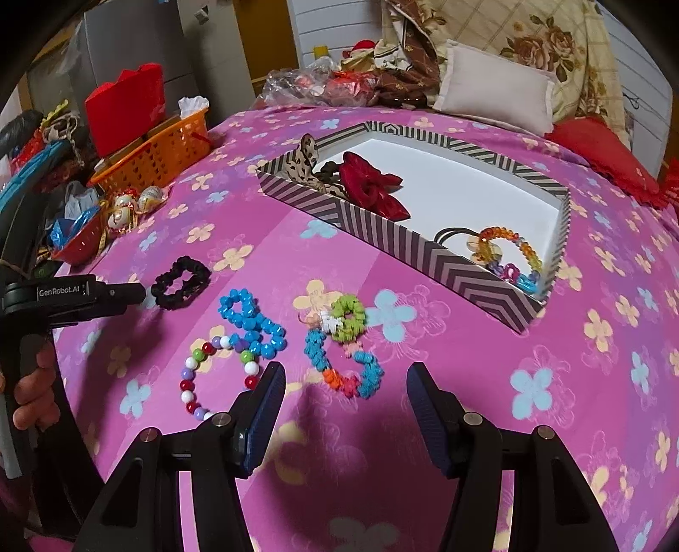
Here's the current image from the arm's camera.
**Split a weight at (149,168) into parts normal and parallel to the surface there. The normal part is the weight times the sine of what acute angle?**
~10 deg

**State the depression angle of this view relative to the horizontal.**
~48 deg

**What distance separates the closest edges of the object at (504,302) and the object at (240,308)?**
~0.097 m

